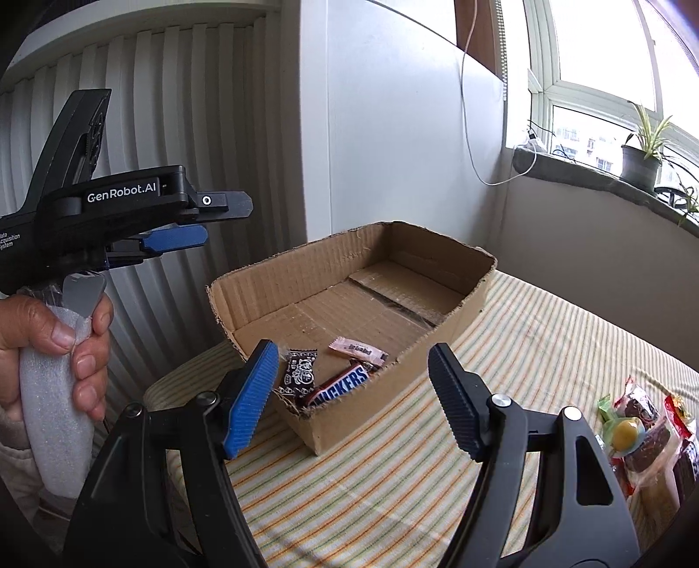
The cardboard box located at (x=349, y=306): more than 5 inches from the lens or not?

yes

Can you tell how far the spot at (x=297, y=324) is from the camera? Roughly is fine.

around 10 inches

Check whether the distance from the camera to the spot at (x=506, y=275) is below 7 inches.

no

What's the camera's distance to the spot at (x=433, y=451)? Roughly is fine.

around 6 inches

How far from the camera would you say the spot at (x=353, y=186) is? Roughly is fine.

around 12 inches

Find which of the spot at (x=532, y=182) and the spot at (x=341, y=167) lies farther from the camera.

the spot at (x=532, y=182)

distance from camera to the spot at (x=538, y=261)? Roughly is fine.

around 25 inches

